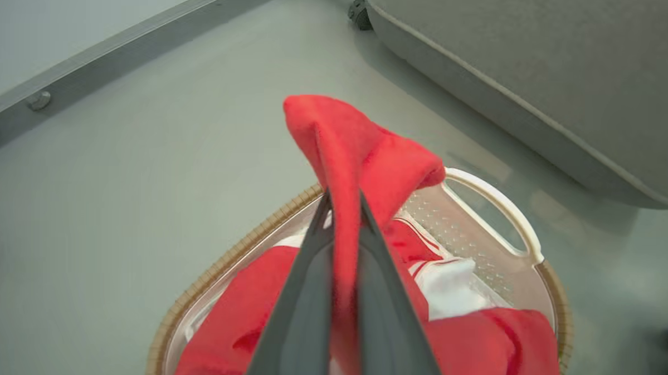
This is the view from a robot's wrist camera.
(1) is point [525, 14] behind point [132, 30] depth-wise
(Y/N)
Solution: N
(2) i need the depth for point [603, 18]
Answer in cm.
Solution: 23.6 centimeters
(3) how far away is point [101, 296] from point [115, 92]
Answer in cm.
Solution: 32.0 centimeters
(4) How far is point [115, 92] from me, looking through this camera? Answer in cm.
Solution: 43.0 centimeters
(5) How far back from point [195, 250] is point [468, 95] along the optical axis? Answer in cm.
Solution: 6.4 centimeters
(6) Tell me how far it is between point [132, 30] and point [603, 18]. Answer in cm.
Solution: 62.1 centimeters
